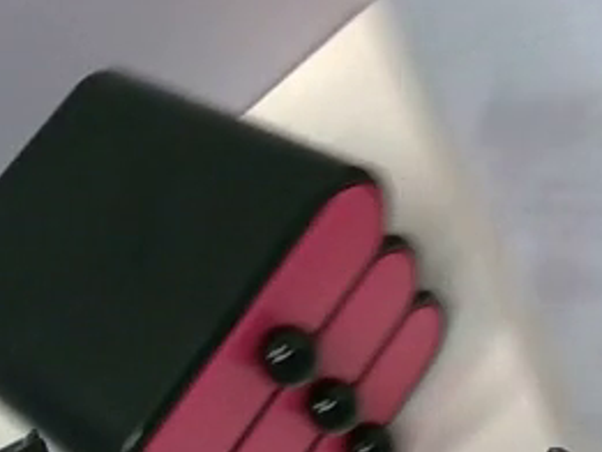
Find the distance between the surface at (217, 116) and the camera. ~0.473 m.
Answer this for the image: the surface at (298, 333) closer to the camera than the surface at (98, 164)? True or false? True.
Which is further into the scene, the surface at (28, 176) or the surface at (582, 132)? The surface at (28, 176).
